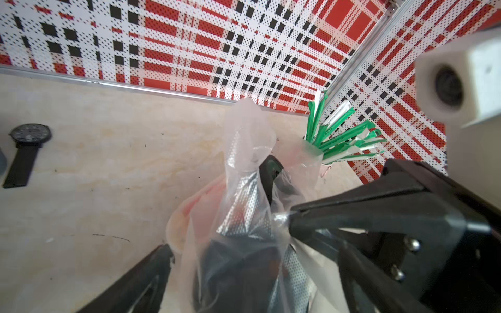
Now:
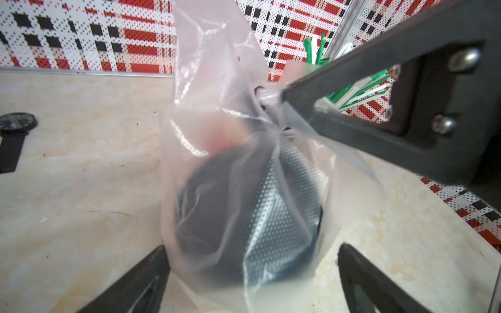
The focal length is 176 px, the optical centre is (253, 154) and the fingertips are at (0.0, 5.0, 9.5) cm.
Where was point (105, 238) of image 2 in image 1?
[106, 263]
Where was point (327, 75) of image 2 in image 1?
[324, 218]
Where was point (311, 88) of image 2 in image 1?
[312, 222]
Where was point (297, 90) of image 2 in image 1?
[301, 220]
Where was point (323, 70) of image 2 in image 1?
[321, 208]
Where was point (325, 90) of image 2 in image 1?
[323, 226]
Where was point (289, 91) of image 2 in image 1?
[296, 217]
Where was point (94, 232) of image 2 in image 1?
[96, 256]
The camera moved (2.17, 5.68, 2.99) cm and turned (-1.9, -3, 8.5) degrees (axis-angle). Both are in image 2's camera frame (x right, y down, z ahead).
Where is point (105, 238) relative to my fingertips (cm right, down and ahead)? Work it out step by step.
Same point in image 1: (106, 263)
Lens distortion: small
Corrected for the turn = (106, 263) rotated by (1.9, 3, -8.5) degrees = (140, 270)
Shift in x = 140 - 105 = 35 px
Pixels from centre = 140 - 253 = -113 px
Depth = (focal length × move right - pixels from centre × move ahead) / shift = (176 × 2.17 - (-113) × 2.99) / 35 = (381.92 - (-337.87)) / 35 = 719.79 / 35 = 20.6 cm
Right of the camera ≈ -17.4 cm
Down from the camera ≈ 9.2 cm
Offset = (right, down, depth) - fingertips = (-17.4, 9.2, 20.6) - (0.0, 5.0, 9.5) = (-17.4, 4.2, 11.1) cm
Is that point where the fingertips would close? no
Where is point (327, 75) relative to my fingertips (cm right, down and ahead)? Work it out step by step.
Same point in image 1: (324, 218)
Lens distortion: small, but non-square pixels can throw off triangulation
Estimated depth ≈ 7.7 cm
Right of the camera ≈ 3.2 cm
Down from the camera ≈ -3.2 cm
Offset = (right, down, depth) - fingertips = (3.2, -3.2, 7.7) - (0.0, 5.0, 9.5) = (3.2, -8.2, -1.8) cm
Is that point where the fingertips would close? no
